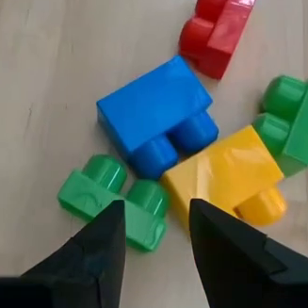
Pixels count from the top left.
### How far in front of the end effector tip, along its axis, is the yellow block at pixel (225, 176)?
72 millimetres.

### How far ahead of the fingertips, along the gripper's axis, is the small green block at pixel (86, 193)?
62 millimetres.

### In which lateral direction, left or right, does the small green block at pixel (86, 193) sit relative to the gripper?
Left.

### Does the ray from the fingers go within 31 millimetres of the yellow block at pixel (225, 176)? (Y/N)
N.

